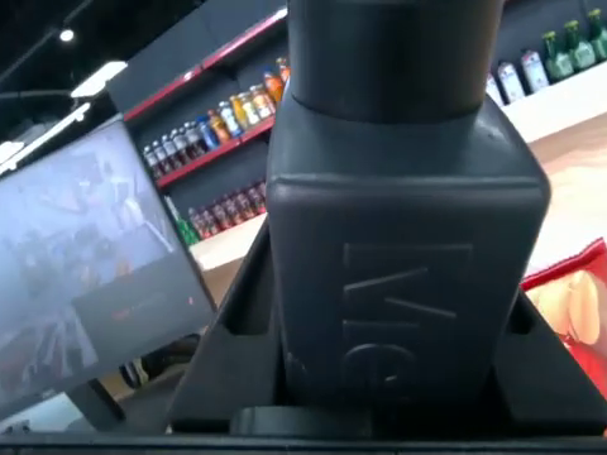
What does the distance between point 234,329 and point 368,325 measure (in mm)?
31

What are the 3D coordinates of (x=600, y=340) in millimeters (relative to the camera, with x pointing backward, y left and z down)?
(-175, -133, 51)

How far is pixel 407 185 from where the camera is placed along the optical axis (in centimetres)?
4.8

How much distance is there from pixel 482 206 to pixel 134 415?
66.2 centimetres

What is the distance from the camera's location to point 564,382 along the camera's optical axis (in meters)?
0.066

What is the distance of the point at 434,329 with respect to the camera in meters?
0.060

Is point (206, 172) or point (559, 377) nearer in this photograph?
point (559, 377)

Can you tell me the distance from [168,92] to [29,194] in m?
1.394

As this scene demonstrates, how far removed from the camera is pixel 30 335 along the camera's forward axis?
539mm

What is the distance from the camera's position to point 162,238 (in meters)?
0.517

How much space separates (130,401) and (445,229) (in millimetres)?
704

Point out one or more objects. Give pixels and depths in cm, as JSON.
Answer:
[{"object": "chips", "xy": [577, 310], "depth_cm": 18.5}, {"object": "scanner", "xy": [400, 253], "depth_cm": 5.2}]

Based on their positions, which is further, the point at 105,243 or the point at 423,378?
the point at 105,243

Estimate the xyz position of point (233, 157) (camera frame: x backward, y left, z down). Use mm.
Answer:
(-1948, 320, -324)

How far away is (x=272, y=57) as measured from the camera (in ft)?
5.667

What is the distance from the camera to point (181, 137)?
1.841m

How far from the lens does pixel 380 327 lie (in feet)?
0.199

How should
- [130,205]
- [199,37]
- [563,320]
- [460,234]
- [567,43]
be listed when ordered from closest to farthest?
[460,234] → [563,320] → [130,205] → [567,43] → [199,37]
